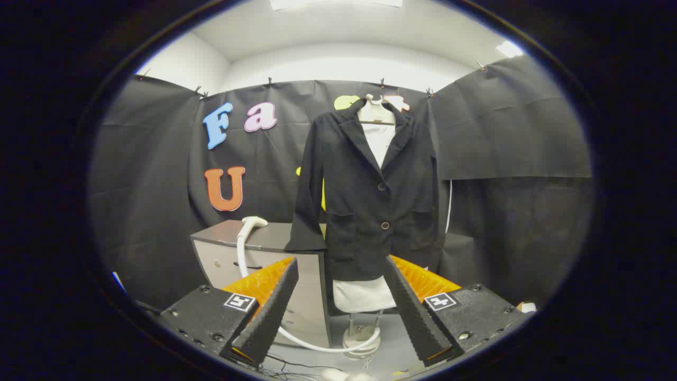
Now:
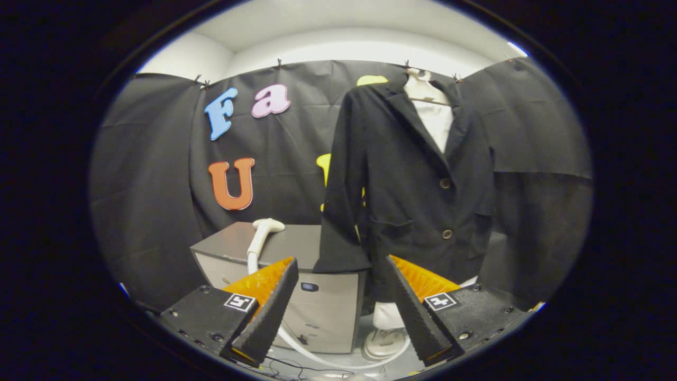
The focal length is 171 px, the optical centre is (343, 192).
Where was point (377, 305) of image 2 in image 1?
[334, 283]
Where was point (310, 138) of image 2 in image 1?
[291, 152]
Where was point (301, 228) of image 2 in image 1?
[282, 225]
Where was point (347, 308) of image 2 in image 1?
[313, 289]
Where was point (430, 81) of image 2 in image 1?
[384, 104]
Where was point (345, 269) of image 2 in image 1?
[307, 249]
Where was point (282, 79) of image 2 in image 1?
[271, 97]
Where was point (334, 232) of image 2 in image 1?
[300, 222]
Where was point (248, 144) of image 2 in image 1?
[240, 155]
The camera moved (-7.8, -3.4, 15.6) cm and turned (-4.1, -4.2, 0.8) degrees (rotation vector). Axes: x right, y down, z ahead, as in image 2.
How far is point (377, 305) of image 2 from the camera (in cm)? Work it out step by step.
Match in image 1: (334, 283)
Lens distortion: too large to triangulate
Depth ≈ 34.9 cm
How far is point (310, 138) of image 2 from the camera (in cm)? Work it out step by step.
Match in image 1: (291, 152)
Lens distortion: too large to triangulate
Depth ≈ 75.0 cm
